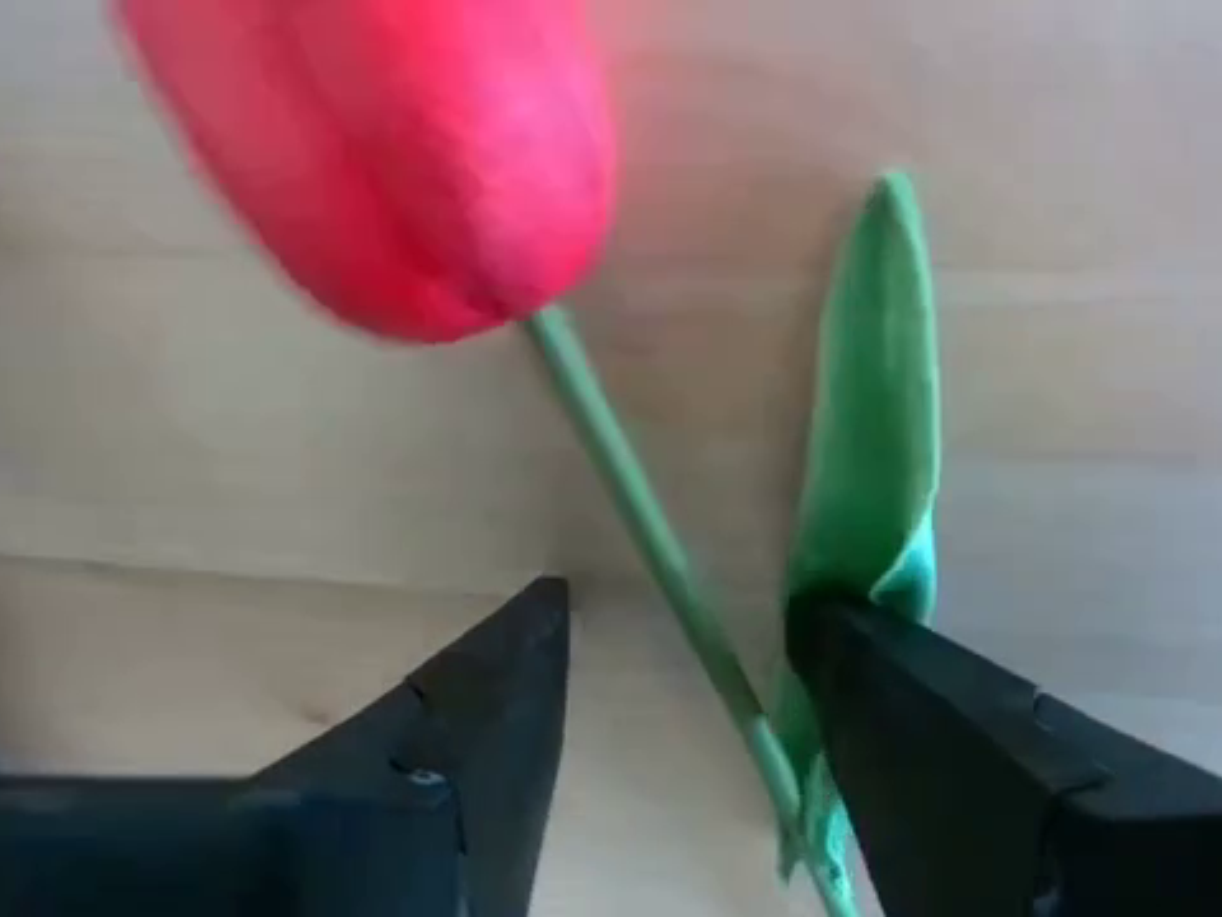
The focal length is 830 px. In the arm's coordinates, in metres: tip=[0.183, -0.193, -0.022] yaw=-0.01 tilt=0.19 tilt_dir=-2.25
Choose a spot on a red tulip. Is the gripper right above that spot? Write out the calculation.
Red tulip: pixel (385, 156)
Where the gripper would land: (669, 610)
Offset right in the picture ≈ -0.026 m
Offset up in the picture ≈ 0.059 m
Picture right, in the arm's axes = (cos(yaw), sin(yaw)) = (cos(-0.01), sin(-0.01)) = (1.000, -0.010)
Picture up, in the arm's axes = (-sin(yaw), cos(yaw)) = (0.010, 1.000)
Move = offset right * picture right + offset up * picture up = -0.026 * (1.000, -0.010) + 0.059 * (0.010, 1.000) = (-0.025, 0.059) m
Goal = tip + move = (0.183, -0.193) + (-0.025, 0.059) = (0.158, -0.134) m
Distance to move = sqrt((-0.025)^2 + 0.059^2) = 0.064 m
Lined up (within 0.02 m)? 0.064 >= 0.02, so no
